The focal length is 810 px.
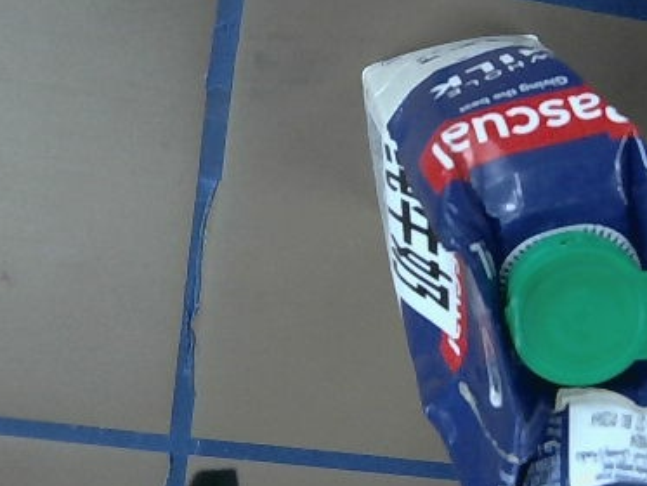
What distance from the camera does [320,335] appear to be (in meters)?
0.386

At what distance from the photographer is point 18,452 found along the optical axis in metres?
0.416

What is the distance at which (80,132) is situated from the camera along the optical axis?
35.0 cm

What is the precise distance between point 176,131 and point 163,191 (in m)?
0.028

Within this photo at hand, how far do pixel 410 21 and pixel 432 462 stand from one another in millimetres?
221

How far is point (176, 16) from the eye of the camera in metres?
0.329

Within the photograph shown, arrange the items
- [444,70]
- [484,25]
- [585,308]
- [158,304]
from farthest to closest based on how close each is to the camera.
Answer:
1. [158,304]
2. [484,25]
3. [444,70]
4. [585,308]

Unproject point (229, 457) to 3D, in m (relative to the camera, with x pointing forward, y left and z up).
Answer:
(0.415, 0.045, -0.105)

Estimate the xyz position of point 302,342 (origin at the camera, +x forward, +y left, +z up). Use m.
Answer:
(0.388, 0.009, -0.047)

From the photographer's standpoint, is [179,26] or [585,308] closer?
[585,308]

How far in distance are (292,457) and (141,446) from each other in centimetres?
7.3

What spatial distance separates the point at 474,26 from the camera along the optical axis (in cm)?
32.6

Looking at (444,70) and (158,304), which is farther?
(158,304)

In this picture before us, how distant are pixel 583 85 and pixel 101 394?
0.294 meters

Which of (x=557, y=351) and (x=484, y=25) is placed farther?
(x=484, y=25)

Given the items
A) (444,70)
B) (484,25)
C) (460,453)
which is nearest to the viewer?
(460,453)

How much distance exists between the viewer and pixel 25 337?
390 millimetres

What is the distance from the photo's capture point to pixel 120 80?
341 millimetres

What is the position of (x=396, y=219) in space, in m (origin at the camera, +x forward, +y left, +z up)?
(0.245, -0.022, 0.007)

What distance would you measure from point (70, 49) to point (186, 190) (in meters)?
0.074

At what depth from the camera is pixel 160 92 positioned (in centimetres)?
34.2

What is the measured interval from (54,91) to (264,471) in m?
0.208

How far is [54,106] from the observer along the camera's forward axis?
346mm
